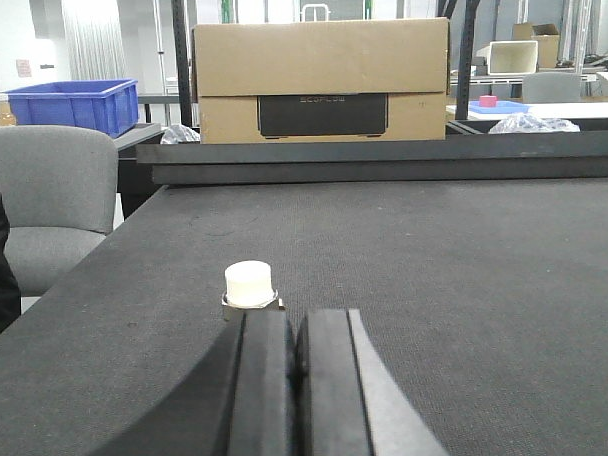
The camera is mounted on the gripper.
The camera is separated from the white-capped fitting at [250, 285] by 33.5 cm.
Between the spot at [108, 341] and the spot at [210, 128], the one more in the foreground is the spot at [108, 341].
The depth at the spot at [23, 399] is 36.1 cm.
